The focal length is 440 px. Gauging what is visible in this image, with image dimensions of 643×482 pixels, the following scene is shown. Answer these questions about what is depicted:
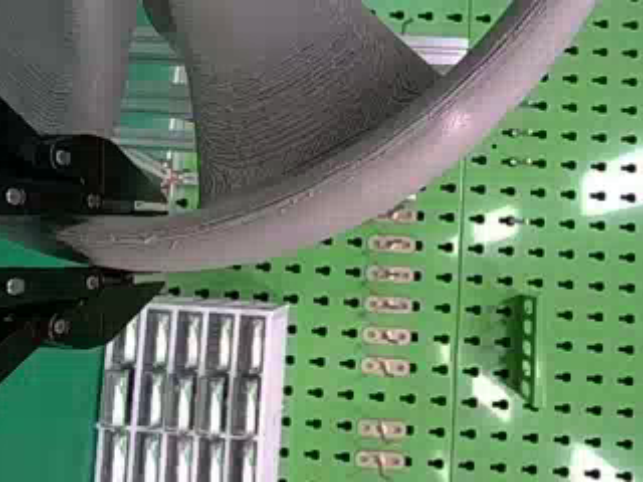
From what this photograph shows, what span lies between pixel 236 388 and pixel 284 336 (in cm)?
13.9

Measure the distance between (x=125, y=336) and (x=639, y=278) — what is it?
0.80 meters

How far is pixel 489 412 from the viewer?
0.63 meters

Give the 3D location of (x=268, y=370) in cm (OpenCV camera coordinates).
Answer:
(-6.6, 16.2, 54.3)

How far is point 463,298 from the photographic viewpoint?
2.123 ft

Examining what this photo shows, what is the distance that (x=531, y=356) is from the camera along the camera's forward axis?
0.58 meters

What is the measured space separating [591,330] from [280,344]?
0.46m

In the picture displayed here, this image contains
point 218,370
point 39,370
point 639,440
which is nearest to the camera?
point 39,370

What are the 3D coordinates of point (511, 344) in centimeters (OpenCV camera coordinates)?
(28.4, 15.5, 63.4)

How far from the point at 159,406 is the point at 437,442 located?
15.51 inches

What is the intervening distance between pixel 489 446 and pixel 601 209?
1.427 ft

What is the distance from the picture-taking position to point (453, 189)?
2.460ft

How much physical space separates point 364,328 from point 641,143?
58.0 cm

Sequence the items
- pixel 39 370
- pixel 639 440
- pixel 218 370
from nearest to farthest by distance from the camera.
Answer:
pixel 39 370 → pixel 218 370 → pixel 639 440

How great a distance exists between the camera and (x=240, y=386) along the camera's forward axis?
0.52m

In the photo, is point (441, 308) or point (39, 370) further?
point (441, 308)

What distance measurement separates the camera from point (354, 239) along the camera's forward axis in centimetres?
67.9

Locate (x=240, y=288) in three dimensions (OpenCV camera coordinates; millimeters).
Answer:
(-125, 73, 678)

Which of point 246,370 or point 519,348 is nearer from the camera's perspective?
point 246,370

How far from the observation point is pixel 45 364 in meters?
0.46

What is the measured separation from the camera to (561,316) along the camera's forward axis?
2.308 ft

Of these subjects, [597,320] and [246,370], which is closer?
[246,370]

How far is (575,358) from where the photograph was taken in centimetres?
62.7
